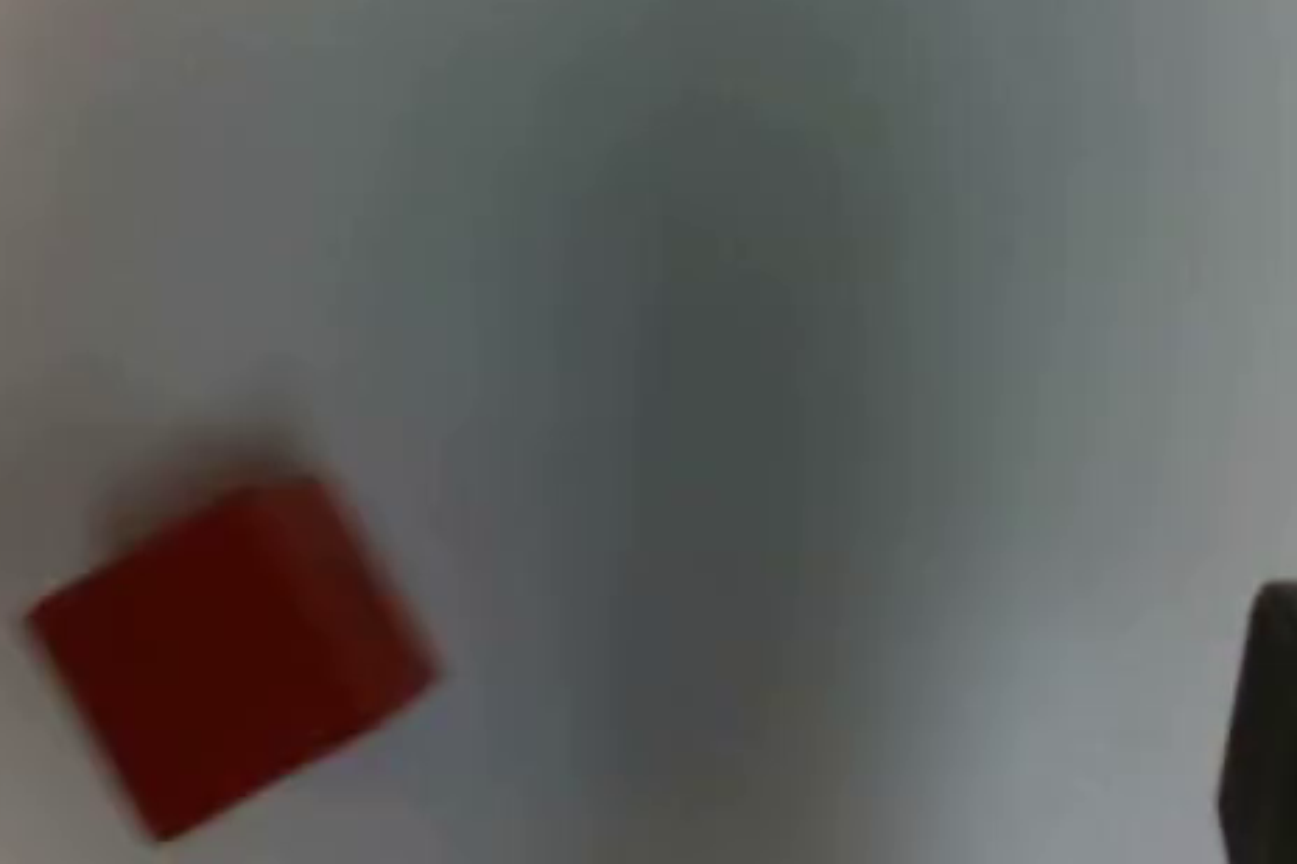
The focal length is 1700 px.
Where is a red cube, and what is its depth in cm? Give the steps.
Location: (227, 650)
Edges: (88, 726), (372, 559)
Size in pixels = √((372 − 88)² + (726 − 559)²) = 329 px
Physical size ≈ 6.4 cm
Depth = focal length × physical size / size in pixels = 1700 × 6.4 / 329 = 33.1 cm
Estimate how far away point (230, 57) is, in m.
0.381
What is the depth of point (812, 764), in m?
0.354
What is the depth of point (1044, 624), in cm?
35.4
